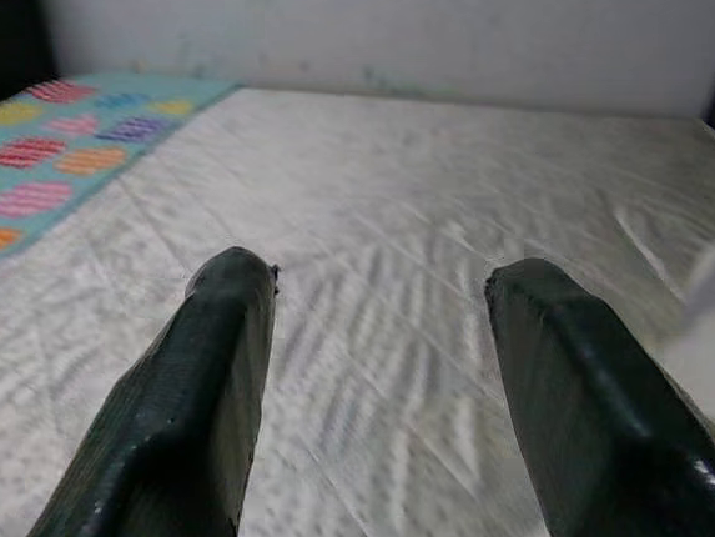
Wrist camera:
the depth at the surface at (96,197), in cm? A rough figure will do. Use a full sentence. The surface at (96,197) appears at a camera distance of 86 centimetres.
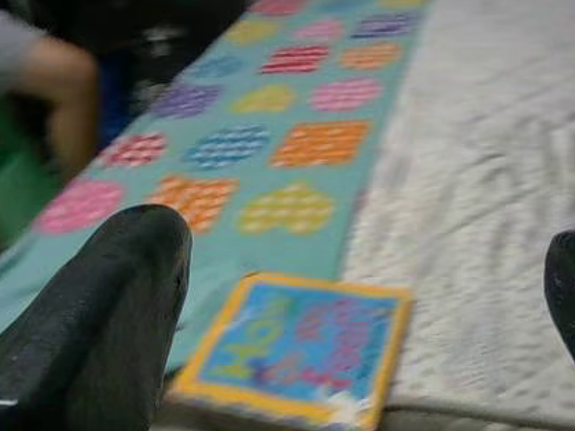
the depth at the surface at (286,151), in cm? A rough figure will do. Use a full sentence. The surface at (286,151) appears at a camera distance of 84 centimetres.
